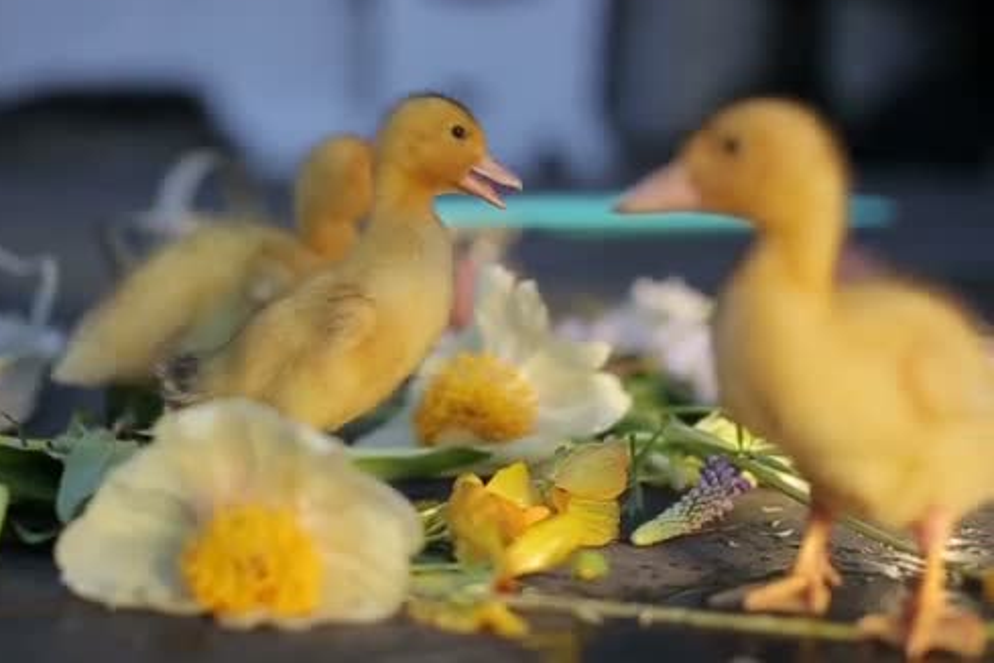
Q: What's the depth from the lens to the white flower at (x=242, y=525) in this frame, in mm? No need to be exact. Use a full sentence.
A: The white flower at (x=242, y=525) is at a depth of 800 mm.
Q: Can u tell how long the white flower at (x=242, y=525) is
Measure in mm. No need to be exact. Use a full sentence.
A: The estimated length of the white flower at (x=242, y=525) is 100 mm.
